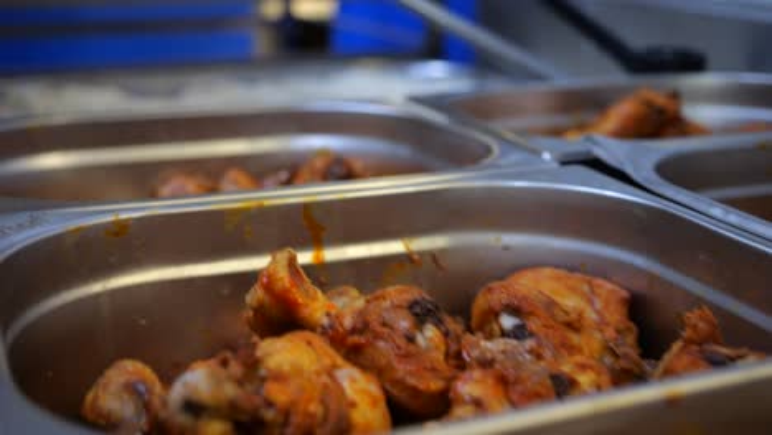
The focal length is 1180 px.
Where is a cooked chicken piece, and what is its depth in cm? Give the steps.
Position in the image: (367, 332)
Edge pixels: (258, 280), (456, 373)
Size in the image = sqrt((456 - 258)^2 + (373 - 280)^2) = 219 px
Real size: about 10.0 cm
Distance from the camera = focal length * real size / size in the image = 1180 * 10.0 / 219 = 53.9 cm
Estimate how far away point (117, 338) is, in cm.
58.8
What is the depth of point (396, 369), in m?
0.52
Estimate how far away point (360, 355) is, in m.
0.53
